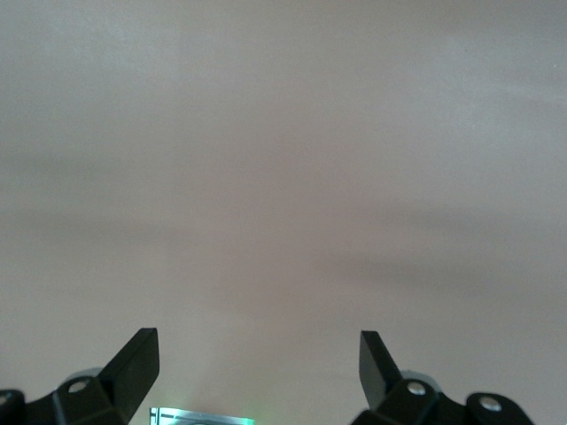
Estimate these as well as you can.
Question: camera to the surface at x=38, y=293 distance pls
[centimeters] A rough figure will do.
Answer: 57 centimeters.

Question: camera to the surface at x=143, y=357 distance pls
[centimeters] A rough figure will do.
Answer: 13 centimeters.

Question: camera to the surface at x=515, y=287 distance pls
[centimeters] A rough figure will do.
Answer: 56 centimeters.

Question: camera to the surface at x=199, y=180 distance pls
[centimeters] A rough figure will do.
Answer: 52 centimeters.

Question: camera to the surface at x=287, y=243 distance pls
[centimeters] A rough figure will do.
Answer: 54 centimeters.

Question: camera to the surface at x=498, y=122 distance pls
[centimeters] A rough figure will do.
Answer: 49 centimeters.

